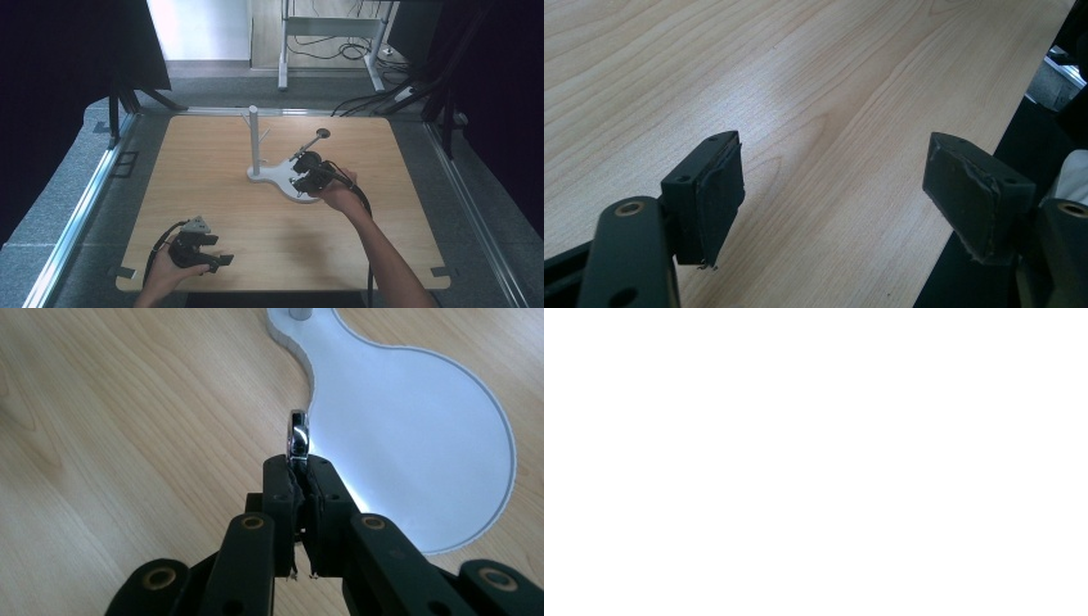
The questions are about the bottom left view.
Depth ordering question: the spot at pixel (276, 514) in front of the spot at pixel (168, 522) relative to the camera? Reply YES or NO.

YES.

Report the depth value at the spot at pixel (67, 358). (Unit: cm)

23.8 cm.

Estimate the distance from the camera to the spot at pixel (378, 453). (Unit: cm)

21.8 cm.

